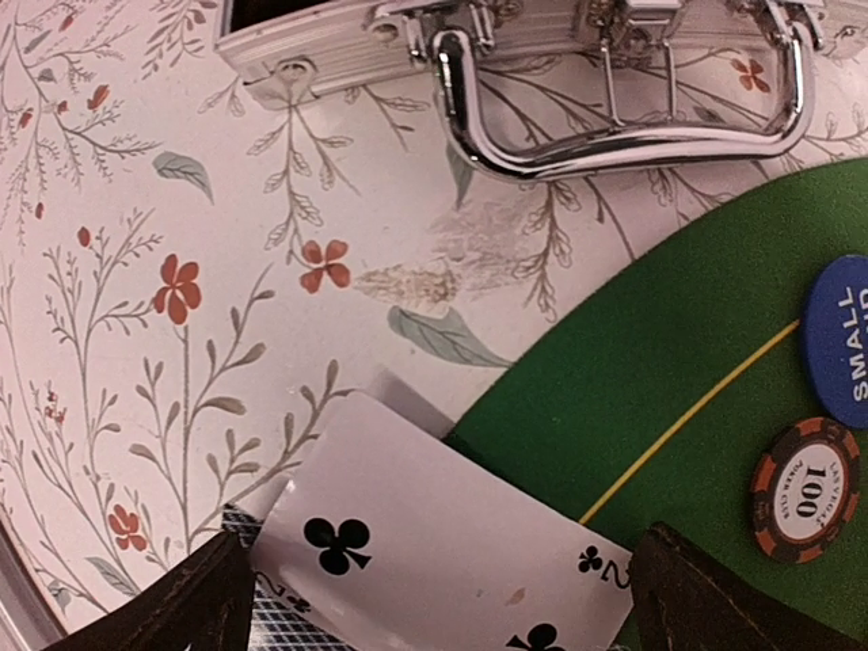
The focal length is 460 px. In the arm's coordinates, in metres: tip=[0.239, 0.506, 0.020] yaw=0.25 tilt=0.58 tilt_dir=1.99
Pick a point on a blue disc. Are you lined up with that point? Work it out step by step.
Blue disc: pixel (836, 311)
Where the gripper would land: (443, 555)
Offset right in the picture ≈ 0.106 m
Offset up in the picture ≈ 0.053 m
Picture right, in the arm's axes = (cos(yaw), sin(yaw)) = (cos(0.25), sin(0.25)) = (0.969, 0.247)
Picture up, in the arm's axes = (-sin(yaw), cos(yaw)) = (-0.247, 0.969)
Move = offset right · picture right + offset up · picture up = 0.106 · (0.969, 0.247) + 0.053 · (-0.247, 0.969) = (0.090, 0.078) m
Goal = tip + move = (0.239, 0.506) + (0.090, 0.078) = (0.329, 0.584) m
Length of the move = √(0.090² + 0.078²) = 0.119 m
Lined up (within 0.02 m)? 0.119 ≥ 0.02, so no
